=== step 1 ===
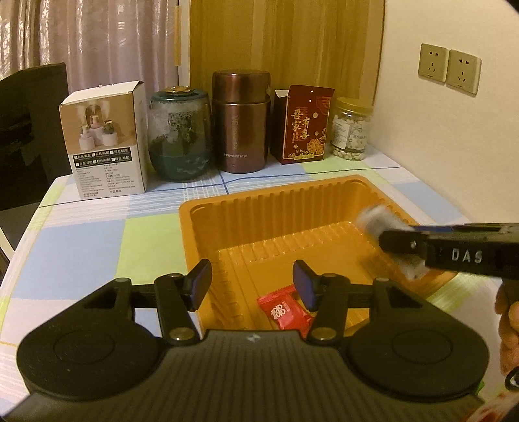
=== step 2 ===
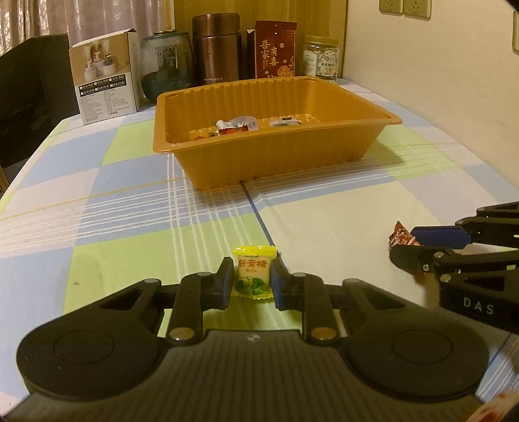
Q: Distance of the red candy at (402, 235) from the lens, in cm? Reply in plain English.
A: The red candy at (402, 235) lies at roughly 16.6 cm from the camera.
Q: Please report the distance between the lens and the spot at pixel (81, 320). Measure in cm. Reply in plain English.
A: The distance between the camera and the spot at pixel (81, 320) comes out to 5.4 cm.
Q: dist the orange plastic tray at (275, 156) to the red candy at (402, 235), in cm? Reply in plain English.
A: Between the orange plastic tray at (275, 156) and the red candy at (402, 235), the distance is 13.6 cm.
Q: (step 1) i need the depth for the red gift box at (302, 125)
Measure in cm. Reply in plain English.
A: The picture puts the red gift box at (302, 125) at a depth of 46.5 cm.
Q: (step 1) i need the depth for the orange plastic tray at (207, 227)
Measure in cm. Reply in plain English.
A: The orange plastic tray at (207, 227) has a depth from the camera of 28.7 cm.
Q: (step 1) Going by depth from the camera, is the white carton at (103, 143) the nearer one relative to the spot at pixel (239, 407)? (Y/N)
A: N
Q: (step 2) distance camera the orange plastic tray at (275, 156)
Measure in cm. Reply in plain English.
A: The distance from the camera to the orange plastic tray at (275, 156) is 23.0 cm.
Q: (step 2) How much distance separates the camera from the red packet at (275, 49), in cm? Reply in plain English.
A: The camera is separated from the red packet at (275, 49) by 48.0 cm.
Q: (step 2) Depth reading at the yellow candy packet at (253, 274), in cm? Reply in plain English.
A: From the lens, the yellow candy packet at (253, 274) is about 14.8 cm away.
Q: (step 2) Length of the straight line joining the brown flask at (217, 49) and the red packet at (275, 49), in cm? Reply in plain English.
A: The 3D distance between the brown flask at (217, 49) and the red packet at (275, 49) comes to 13.8 cm.
